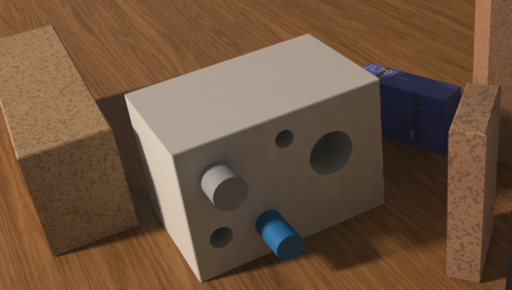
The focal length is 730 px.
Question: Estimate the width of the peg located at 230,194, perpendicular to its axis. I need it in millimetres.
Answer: 15 millimetres

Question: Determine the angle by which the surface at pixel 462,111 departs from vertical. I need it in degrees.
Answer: 90°

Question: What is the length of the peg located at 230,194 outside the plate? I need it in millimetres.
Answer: 14 millimetres

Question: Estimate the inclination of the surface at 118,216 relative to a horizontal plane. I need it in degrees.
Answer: 90°

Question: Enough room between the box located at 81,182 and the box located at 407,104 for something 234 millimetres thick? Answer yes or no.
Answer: no

